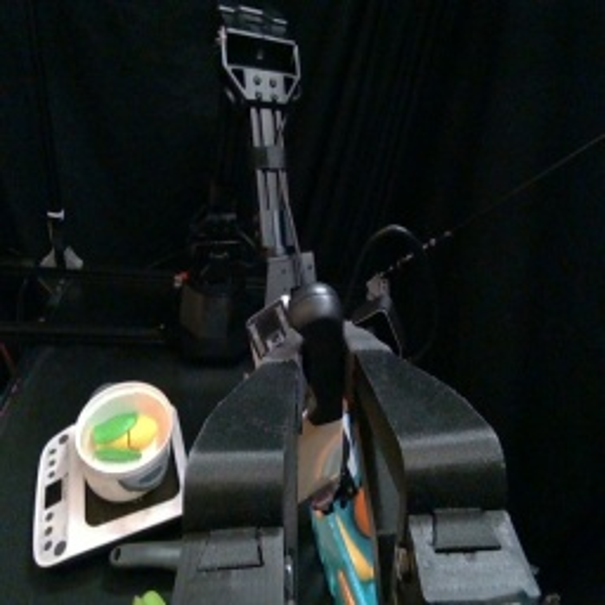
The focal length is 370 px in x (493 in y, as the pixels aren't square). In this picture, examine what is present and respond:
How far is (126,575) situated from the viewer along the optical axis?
1.274 ft
